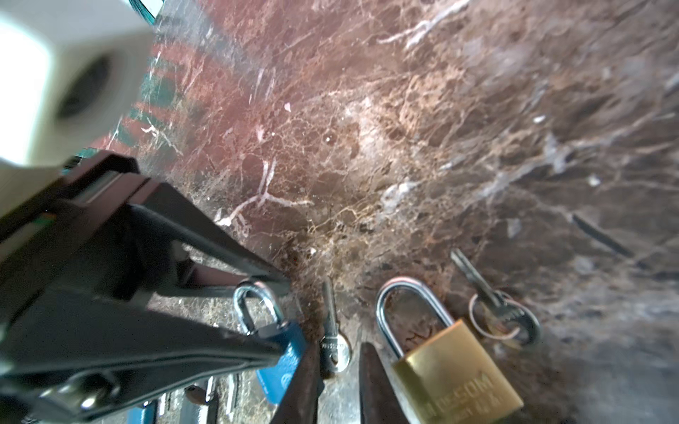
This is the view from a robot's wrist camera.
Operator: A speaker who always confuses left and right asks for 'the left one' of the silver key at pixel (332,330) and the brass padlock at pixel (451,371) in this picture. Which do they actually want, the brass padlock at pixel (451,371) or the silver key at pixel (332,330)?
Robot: The brass padlock.
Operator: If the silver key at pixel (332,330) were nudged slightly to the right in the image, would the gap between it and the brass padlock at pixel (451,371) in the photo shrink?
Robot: Yes.
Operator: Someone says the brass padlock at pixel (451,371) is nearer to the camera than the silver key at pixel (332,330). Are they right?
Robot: Yes.
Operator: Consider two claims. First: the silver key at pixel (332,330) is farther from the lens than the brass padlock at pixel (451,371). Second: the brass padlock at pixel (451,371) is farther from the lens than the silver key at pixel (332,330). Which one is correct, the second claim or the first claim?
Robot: The first claim.
